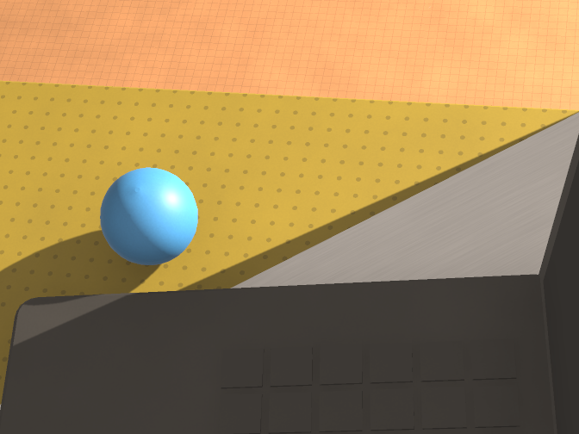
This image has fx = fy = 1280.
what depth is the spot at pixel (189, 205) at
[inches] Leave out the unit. 20.4
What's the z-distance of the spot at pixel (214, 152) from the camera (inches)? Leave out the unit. 22.3
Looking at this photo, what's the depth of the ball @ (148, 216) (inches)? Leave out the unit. 20.0
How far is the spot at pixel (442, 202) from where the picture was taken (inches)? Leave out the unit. 21.0
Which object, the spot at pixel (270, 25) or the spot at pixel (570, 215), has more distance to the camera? spot at pixel (270, 25)
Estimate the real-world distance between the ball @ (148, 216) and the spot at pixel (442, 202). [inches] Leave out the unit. 4.8
